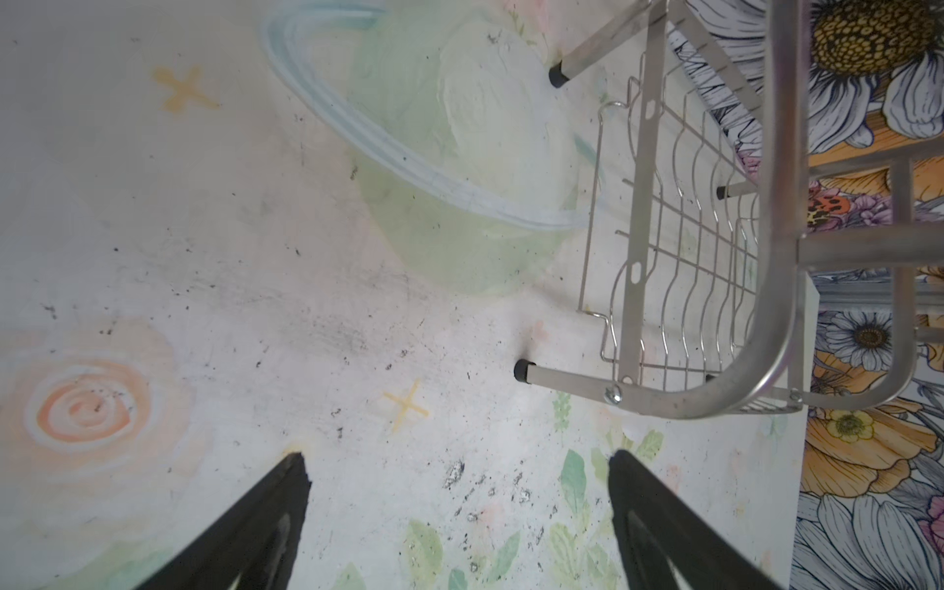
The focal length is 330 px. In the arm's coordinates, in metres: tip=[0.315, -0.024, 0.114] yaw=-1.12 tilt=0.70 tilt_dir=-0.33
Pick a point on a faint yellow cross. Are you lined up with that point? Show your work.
Faint yellow cross: pixel (185, 89)
Spot straight below the gripper: (364, 380)
Error right in the image ~ -0.080 m
Error up in the image ~ 0.133 m
Image right, in the arm's axes = (cos(yaw), sin(yaw)) = (cos(-1.12), sin(-1.12)) = (0.436, -0.900)
Image up, in the arm's axes = (-sin(yaw), cos(yaw)) = (0.900, 0.436)
Move = error right * image right + error up * image up = -0.080 * (0.436, -0.900) + 0.133 * (0.900, 0.436) = (0.085, 0.130) m
New position = tip + move = (0.315, -0.024) + (0.085, 0.130) = (0.400, 0.106) m
Length of the move = sqrt(0.085**2 + 0.130**2) = 0.155 m
Lined up (within 0.02 m)? 0.155 >= 0.02, so no
